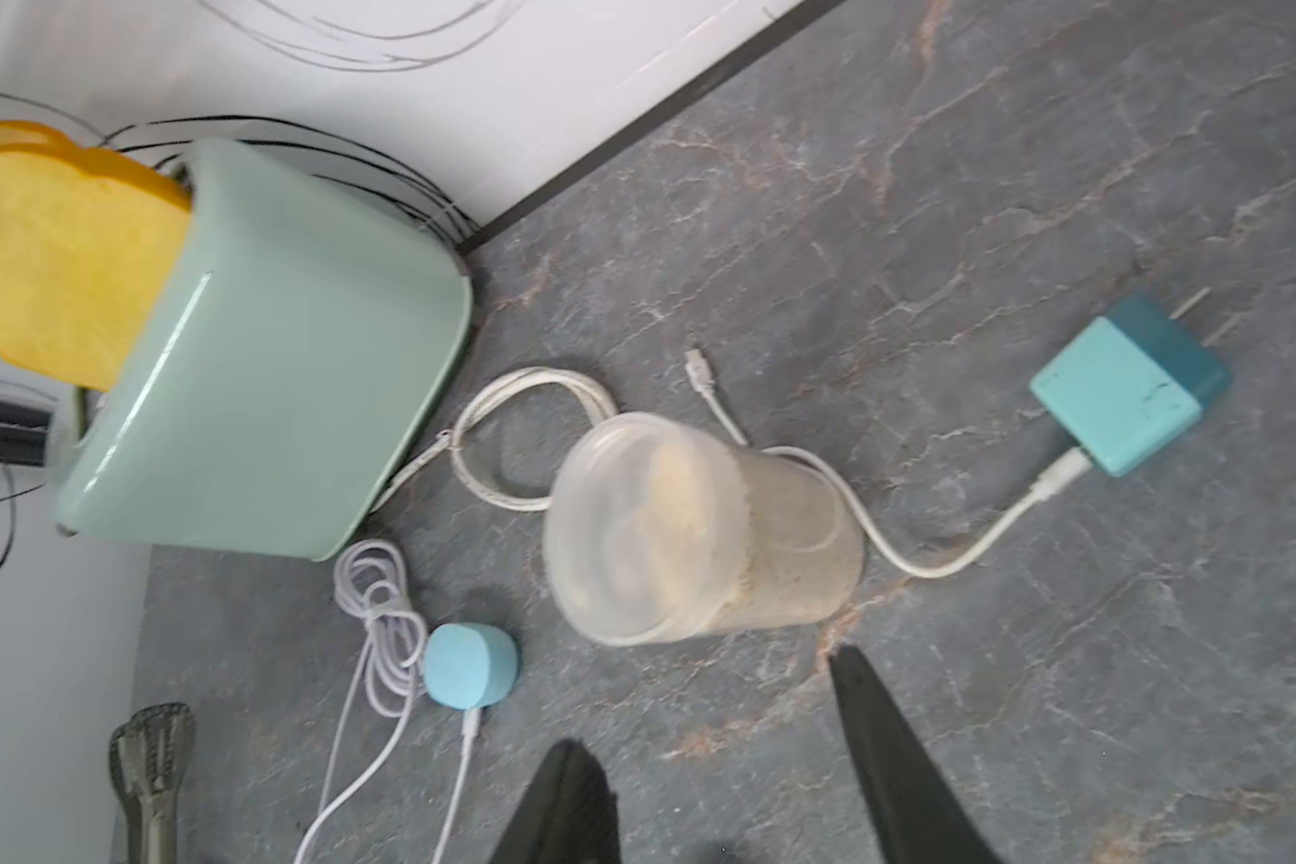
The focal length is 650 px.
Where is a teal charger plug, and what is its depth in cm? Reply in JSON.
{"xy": [1135, 379], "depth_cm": 24.1}
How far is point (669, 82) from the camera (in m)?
0.428
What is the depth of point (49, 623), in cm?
56.8
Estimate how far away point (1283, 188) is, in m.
0.268
